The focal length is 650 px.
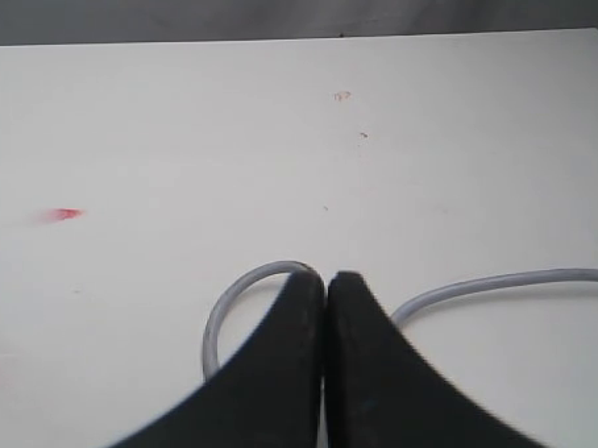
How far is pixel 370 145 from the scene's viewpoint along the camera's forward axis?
19.63 inches

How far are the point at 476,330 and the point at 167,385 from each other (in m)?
0.162

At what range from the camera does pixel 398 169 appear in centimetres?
47.2

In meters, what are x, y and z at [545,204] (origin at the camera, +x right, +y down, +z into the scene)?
(0.166, -0.013, 0.434)

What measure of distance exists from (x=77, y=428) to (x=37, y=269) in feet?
0.395

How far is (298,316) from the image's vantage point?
98 mm

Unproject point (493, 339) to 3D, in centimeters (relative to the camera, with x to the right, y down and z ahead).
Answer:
(10.2, 6.0, 34.6)

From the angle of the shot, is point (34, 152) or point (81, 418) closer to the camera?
point (81, 418)

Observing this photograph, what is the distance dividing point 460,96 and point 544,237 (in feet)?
0.629

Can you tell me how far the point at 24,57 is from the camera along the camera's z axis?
0.640 m

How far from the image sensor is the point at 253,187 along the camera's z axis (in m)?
0.459

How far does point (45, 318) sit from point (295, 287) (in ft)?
0.965

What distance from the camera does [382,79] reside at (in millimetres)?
588

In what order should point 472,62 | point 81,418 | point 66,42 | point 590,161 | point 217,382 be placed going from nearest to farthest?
point 217,382 < point 81,418 < point 590,161 < point 472,62 < point 66,42

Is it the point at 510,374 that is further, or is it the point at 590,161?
the point at 590,161

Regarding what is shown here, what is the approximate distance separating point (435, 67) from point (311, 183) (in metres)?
0.224

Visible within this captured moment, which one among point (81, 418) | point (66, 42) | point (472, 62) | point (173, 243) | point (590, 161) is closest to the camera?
point (81, 418)

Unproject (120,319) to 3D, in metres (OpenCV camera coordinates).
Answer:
(-0.097, 0.052, 0.365)

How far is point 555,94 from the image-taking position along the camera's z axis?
0.558 m

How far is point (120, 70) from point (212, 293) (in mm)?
324

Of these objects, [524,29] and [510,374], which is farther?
[524,29]

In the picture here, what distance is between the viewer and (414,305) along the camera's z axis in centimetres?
36.0

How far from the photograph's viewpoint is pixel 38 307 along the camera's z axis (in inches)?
14.69
